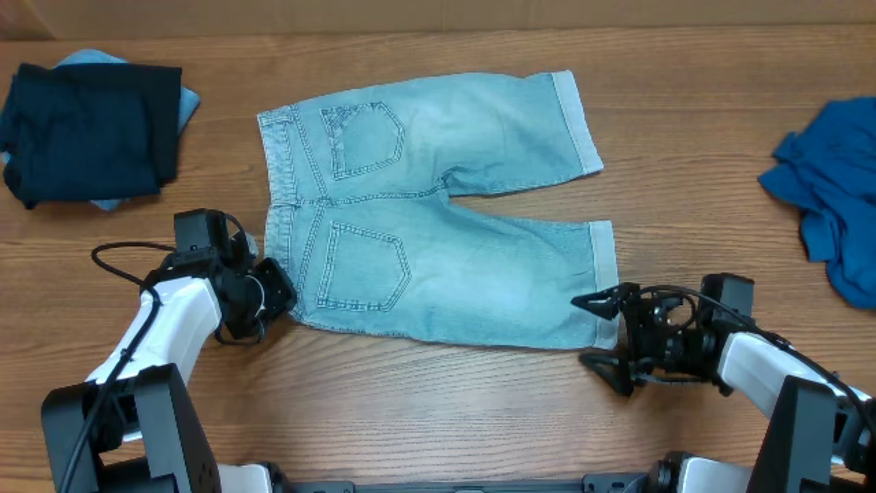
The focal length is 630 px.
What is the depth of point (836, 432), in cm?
47.8
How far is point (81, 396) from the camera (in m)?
0.437
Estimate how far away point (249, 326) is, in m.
0.809
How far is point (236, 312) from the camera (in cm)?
74.2
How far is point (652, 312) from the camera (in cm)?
81.4
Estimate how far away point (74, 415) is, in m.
0.432
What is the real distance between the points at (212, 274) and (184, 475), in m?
0.245
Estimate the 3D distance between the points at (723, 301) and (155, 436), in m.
0.614
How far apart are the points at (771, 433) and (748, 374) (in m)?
0.131
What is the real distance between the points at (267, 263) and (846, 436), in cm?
64.3
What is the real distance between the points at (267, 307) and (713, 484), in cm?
54.5
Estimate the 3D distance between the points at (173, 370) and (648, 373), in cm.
60.4
